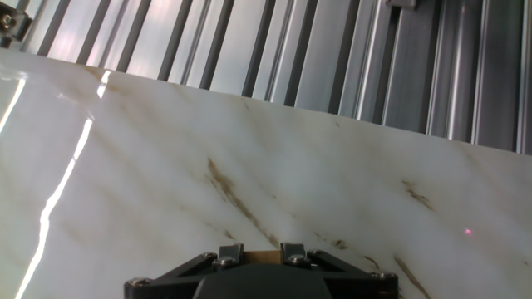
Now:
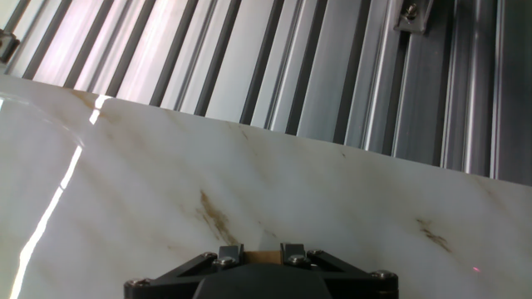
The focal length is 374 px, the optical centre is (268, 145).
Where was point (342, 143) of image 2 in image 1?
[336, 112]
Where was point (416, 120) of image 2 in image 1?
[405, 90]
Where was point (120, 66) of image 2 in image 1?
[128, 43]
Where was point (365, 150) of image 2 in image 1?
[358, 119]
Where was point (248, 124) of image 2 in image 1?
[249, 95]
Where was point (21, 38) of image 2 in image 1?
[33, 16]
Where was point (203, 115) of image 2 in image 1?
[208, 88]
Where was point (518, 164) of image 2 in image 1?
[497, 130]
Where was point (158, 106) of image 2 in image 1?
[165, 80]
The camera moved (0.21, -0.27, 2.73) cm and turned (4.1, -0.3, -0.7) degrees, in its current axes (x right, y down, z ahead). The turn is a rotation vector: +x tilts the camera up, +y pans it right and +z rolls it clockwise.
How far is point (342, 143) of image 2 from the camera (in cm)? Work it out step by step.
Same point in image 1: (336, 112)
Lens distortion: small
Without the rotation = (336, 112) rotated by (-4.1, 0.3, 0.7) degrees = (338, 140)
Parallax in x = 338 − 342 = -4 px, too small to triangulate
Depth by eye ≈ 30.2 cm
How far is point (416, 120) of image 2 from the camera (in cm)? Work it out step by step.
Same point in image 1: (405, 90)
Lens distortion: small
Without the rotation = (405, 90) rotated by (-4.1, 0.3, 0.7) degrees = (407, 119)
Parallax in x = 407 − 416 = -9 px, too small to triangulate
Depth by eye ≈ 30.9 cm
